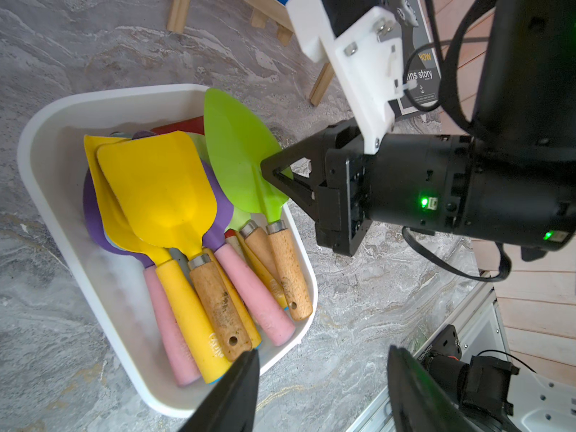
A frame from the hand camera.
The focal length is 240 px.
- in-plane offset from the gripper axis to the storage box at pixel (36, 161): left: 18.7 centimeters; up: 5.0 centimeters
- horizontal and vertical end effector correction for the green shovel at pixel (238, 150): left: 6.7 centimeters; up: 4.8 centimeters
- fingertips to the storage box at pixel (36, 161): 21.5 centimeters
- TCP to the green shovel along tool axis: 13.1 centimeters
